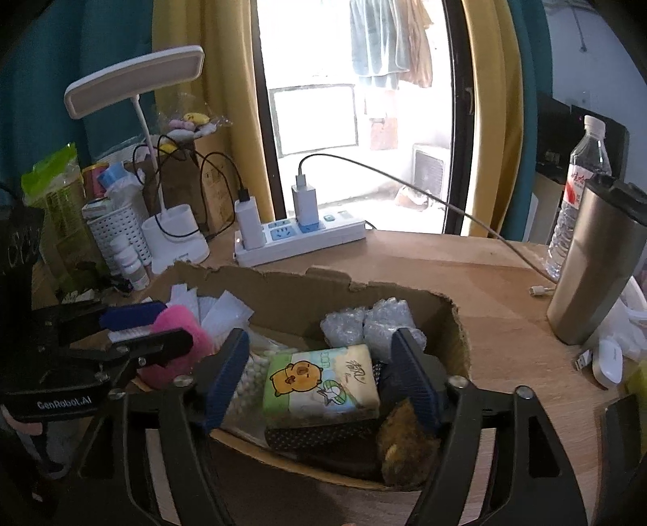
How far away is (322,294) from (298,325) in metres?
0.045

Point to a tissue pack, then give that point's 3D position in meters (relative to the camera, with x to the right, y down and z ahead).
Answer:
(319,384), at (0.000, 0.067, 0.128)

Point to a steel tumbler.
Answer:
[595,263]

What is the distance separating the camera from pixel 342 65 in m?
1.269

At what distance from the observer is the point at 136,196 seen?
0.324 m

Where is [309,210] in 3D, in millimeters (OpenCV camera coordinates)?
(-15, -77, 349)

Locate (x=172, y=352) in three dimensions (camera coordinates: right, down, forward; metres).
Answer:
(-0.094, 0.056, 0.132)

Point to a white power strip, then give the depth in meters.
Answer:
[299, 239], 0.335 meters

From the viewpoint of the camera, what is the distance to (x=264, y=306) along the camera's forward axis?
0.219 meters

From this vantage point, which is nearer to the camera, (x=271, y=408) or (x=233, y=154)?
(x=271, y=408)

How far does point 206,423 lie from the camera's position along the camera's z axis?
0.060m

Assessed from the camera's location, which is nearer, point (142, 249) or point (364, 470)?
point (364, 470)

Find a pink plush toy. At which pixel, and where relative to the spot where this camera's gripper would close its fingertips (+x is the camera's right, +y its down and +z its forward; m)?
(180, 319), offset (-0.106, 0.005, 0.035)

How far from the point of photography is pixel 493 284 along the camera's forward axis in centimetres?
24.9

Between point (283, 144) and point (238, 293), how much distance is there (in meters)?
1.971

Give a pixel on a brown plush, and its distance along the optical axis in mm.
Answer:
[404,441], 84 mm

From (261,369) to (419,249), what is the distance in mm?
266

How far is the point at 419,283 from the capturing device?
0.274 m

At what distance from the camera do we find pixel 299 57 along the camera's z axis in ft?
4.306

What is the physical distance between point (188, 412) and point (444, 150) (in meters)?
1.749

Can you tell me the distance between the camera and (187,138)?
361mm

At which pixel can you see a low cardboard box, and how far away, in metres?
[307,291], 0.194 metres

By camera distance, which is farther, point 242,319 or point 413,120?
point 413,120
